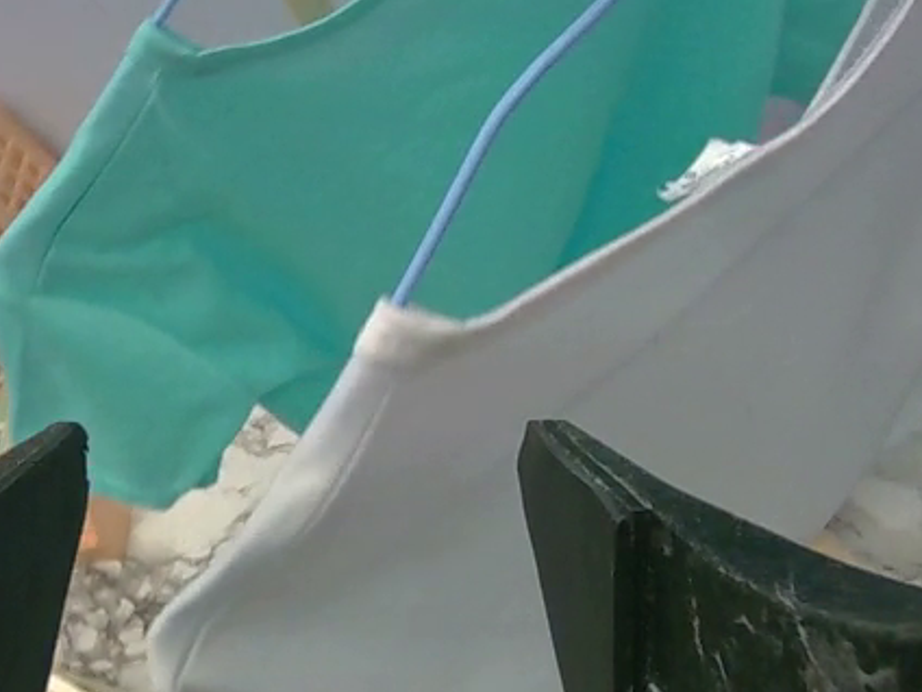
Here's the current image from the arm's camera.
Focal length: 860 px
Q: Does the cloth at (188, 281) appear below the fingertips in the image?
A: no
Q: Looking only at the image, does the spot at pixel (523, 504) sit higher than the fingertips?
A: no
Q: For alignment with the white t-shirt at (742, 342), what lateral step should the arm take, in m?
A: 0.147 meters right
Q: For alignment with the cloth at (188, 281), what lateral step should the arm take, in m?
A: 0.064 meters left
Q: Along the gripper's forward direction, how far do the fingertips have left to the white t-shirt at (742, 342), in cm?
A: approx. 10.2 centimeters
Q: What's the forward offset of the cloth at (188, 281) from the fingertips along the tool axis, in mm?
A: approx. 199 millimeters
